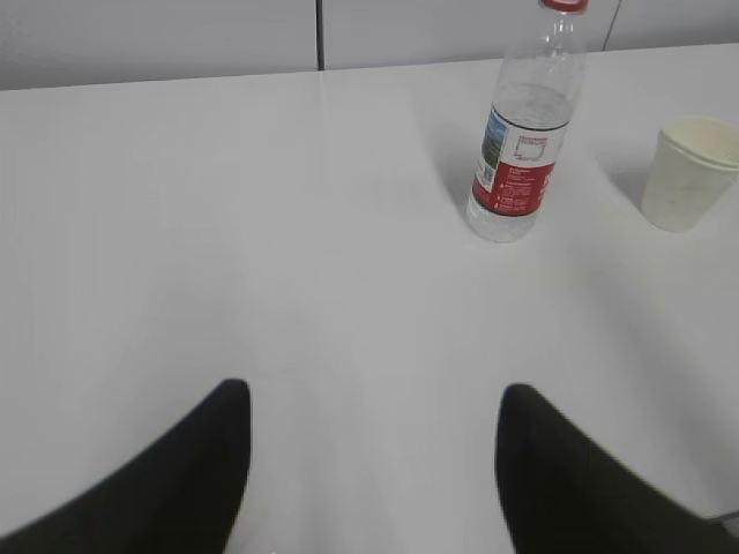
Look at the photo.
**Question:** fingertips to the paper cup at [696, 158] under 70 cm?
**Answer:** Yes

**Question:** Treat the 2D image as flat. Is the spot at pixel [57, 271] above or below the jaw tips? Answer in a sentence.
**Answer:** In the 2D image, the spot at pixel [57, 271] is above the jaw tips.

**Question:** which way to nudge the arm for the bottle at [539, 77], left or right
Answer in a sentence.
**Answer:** To center on the bottle at [539, 77], the arm must translate right.

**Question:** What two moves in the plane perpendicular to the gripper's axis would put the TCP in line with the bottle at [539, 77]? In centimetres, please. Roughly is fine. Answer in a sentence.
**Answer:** In gripper coordinates, pointing the fingers straight at the bottle at [539, 77] calls for a shift of 12 cm to the right and 5 cm up.

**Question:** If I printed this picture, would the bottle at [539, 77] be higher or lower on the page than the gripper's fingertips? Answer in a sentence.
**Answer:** The bottle at [539, 77] is higher in the picture.

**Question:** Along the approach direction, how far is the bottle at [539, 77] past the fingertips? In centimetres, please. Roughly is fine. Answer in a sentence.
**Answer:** The bottle at [539, 77] lies ahead of the gripper tips, along the gripper axis, by 32 cm.

